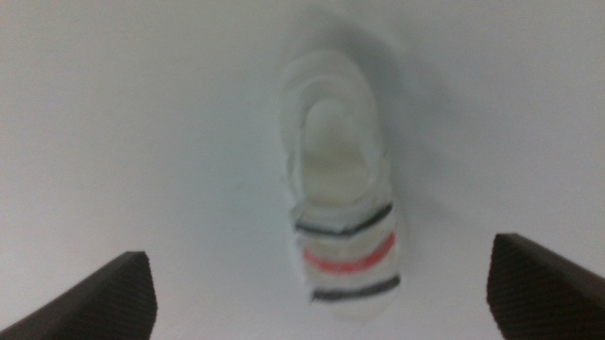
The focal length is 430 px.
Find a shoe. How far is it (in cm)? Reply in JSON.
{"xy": [345, 213], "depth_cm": 17.3}
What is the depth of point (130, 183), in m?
0.21
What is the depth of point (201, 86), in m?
0.20
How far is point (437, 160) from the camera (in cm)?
20.8
